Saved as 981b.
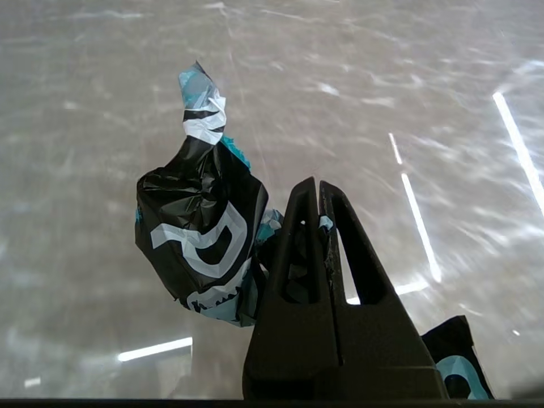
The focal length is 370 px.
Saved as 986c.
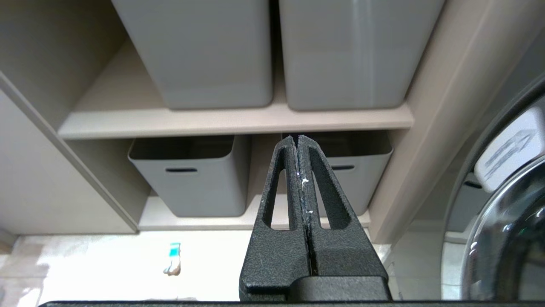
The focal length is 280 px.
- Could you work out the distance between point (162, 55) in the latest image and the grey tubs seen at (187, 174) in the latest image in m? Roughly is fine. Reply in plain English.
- Straight-line distance, point (162, 55) in the latest image to the grey tubs seen at (187, 174) in the latest image: 0.30 metres.
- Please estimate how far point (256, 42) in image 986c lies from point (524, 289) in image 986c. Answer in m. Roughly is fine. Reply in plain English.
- From point (256, 42) in image 986c to point (524, 289) in image 986c it is 0.50 metres.
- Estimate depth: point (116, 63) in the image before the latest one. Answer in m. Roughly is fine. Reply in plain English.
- The range from the camera to point (116, 63) in the image before the latest one is 0.27 metres.
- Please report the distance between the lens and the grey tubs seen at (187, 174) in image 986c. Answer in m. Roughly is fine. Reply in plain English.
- The grey tubs seen at (187, 174) in image 986c has a depth from the camera of 0.68 metres.
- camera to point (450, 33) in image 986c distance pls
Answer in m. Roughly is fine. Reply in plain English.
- The z-distance from the camera to point (450, 33) in image 986c is 0.40 metres.
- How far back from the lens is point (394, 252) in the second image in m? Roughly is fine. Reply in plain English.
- From the look of it, point (394, 252) in the second image is 0.65 metres from the camera.
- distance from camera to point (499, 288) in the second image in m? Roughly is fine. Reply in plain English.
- From where the picture was taken, point (499, 288) in the second image is about 0.35 metres away.
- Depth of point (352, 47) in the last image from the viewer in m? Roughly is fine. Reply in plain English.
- In camera coordinates, point (352, 47) in the last image has a depth of 0.44 metres.
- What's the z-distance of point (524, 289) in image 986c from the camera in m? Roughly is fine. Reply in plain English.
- The z-distance from the camera to point (524, 289) in image 986c is 0.33 metres.
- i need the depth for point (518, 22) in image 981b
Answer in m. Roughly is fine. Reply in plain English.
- The distance between the lens and point (518, 22) in image 981b is 0.34 metres.
